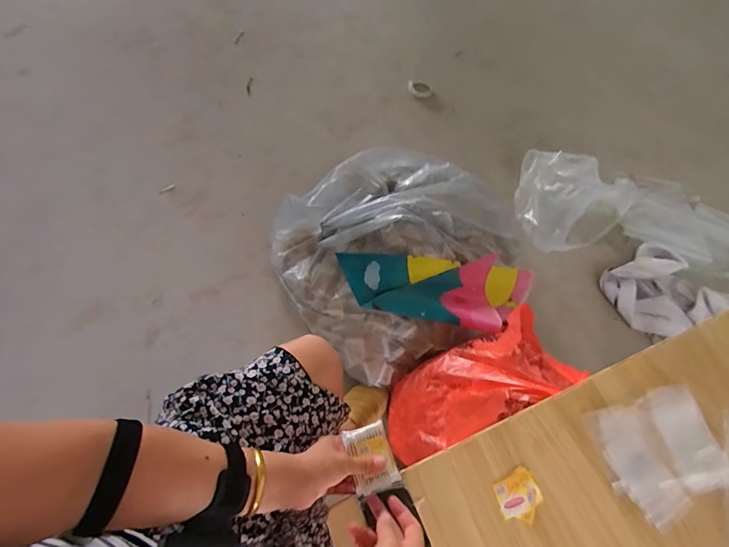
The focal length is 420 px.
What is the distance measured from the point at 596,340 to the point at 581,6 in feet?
6.177

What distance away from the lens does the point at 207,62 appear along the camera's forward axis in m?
1.313

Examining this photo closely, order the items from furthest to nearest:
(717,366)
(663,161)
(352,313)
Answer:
(663,161), (352,313), (717,366)

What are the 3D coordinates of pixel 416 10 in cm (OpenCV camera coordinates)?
(22.7, -115.7, 182.4)

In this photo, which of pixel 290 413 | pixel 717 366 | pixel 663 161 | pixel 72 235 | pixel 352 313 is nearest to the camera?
pixel 290 413

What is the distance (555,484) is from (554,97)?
1.809 m

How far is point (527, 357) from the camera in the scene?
96.0 centimetres

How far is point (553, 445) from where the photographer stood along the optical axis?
0.576 metres

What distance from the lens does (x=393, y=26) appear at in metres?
1.746

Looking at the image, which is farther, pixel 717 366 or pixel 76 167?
pixel 76 167

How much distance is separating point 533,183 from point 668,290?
22.36 inches

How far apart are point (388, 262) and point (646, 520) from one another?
2.306ft

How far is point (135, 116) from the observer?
4.384ft

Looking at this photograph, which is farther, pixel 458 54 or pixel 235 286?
pixel 458 54

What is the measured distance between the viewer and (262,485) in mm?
429

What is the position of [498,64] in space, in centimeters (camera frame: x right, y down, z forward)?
(60.7, -94.5, 187.9)

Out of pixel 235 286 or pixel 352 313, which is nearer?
pixel 352 313

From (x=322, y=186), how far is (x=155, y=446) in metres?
0.906

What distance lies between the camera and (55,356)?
1022mm

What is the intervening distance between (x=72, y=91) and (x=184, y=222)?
51.2cm

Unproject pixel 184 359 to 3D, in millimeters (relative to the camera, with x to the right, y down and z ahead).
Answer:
(-461, 219, 1061)

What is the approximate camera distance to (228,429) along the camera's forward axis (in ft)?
1.630

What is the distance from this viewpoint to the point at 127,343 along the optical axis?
1.056m
